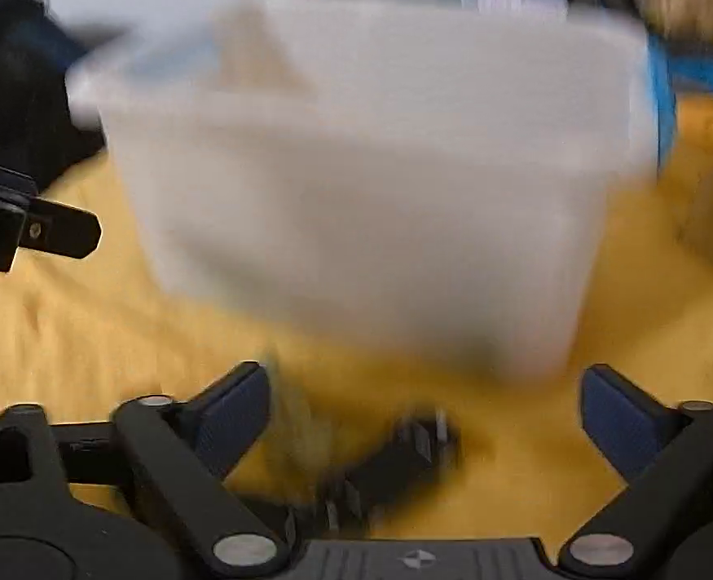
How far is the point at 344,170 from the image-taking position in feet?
0.782

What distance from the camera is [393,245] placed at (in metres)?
0.257

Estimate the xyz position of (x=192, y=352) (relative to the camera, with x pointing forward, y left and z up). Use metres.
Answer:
(0.323, 0.089, -0.035)

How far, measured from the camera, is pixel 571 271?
23.4 cm

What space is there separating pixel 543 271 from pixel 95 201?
35.7 centimetres

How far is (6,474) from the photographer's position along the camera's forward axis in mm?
78

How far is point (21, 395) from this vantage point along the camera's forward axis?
0.980 feet

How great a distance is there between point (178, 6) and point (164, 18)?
0.042 m

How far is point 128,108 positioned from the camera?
9.88 inches

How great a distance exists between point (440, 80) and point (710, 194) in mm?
195

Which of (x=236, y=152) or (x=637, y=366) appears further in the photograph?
(x=637, y=366)

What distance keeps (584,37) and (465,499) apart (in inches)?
10.28

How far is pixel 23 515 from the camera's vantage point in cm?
6.1

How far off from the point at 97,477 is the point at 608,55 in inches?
13.10

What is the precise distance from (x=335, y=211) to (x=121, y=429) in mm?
180

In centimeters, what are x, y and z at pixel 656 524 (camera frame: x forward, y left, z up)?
(6.0, -3.3, -2.8)

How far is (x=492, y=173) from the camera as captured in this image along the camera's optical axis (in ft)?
0.699

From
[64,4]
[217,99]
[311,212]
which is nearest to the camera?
[217,99]

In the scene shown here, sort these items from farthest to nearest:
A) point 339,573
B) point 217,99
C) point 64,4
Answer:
point 64,4 → point 217,99 → point 339,573

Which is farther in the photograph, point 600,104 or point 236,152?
point 600,104

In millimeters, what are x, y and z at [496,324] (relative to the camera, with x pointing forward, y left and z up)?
(266, -62, -16)

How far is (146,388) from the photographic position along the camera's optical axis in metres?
0.303

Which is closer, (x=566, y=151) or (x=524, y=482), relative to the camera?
(x=566, y=151)
